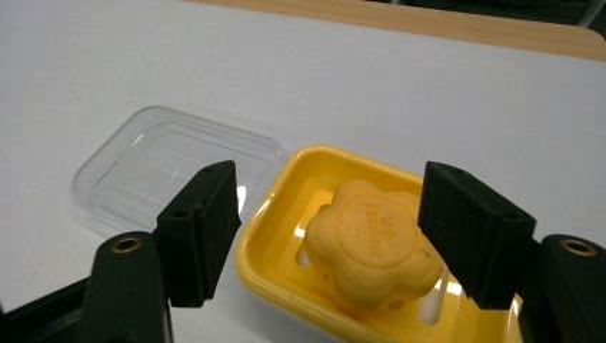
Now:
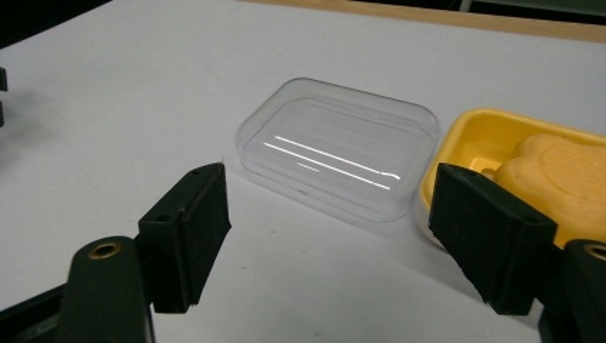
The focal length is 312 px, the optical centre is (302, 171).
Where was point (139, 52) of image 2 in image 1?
out of view
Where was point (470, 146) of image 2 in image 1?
[311, 181]
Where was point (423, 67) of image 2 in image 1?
[297, 77]
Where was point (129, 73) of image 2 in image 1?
out of view
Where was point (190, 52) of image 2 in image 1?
[54, 64]
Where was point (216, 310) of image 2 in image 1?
out of view
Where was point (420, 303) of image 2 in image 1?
out of view
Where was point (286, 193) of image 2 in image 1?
hidden
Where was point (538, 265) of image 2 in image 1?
on the gripper
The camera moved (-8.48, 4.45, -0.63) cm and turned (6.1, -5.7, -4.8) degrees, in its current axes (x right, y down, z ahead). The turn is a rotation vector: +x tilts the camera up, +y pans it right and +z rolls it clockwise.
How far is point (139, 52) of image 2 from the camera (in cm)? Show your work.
Same point in image 1: out of view, so can't triangulate
Depth ≈ 37.6 cm
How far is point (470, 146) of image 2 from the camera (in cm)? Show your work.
Same point in image 1: (311, 181)
Lens distortion: small
With the camera's turn undone = (311, 181) rotated by (-6.1, 5.7, 4.8) degrees = (340, 217)
Disparity in x = 340 - 470 = -130 px
Pixels from centre = 340 - 302 = 38 px
Depth = (focal length * move right - pixels from centre * move ahead) / disparity = (312 * (-8.48) - 38 * (-0.63)) / (-130) = (-2645.76 - (-23.94)) / (-130) = -2621.82 / (-130) = 20.2 cm
